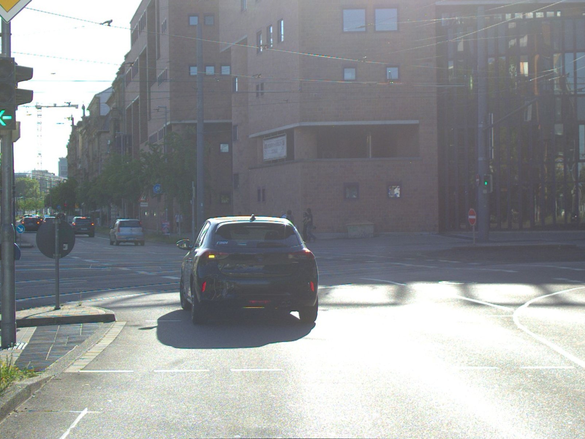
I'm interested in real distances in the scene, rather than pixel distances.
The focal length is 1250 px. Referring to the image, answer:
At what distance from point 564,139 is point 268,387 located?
59579mm

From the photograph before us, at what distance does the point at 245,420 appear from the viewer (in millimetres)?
8970

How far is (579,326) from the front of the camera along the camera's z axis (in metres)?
16.8

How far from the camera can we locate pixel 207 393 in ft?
33.3

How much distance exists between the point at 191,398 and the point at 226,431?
148 cm

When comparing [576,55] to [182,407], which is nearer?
[182,407]

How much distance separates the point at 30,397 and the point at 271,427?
201 centimetres

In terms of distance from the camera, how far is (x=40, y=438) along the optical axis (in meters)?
8.17

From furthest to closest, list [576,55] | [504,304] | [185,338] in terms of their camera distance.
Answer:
[576,55] → [504,304] → [185,338]

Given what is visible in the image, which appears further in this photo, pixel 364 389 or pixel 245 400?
pixel 364 389

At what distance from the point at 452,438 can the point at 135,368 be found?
419cm

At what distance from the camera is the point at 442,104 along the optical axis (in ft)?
231

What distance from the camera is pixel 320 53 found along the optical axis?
232ft

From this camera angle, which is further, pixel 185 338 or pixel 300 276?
pixel 300 276

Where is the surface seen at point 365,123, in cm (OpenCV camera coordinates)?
(418, -541, 7144)

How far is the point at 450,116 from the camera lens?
7093 centimetres

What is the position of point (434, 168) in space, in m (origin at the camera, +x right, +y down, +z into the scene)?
(8.00, -2.85, 70.49)

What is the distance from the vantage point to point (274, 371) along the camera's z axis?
1163 cm

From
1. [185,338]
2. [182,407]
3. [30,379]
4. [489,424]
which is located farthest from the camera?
[185,338]

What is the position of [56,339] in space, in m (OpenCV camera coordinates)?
(-2.76, 1.39, 14.61)

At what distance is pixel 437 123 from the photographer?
231 ft

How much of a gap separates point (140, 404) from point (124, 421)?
868mm

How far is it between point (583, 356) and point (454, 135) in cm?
5829
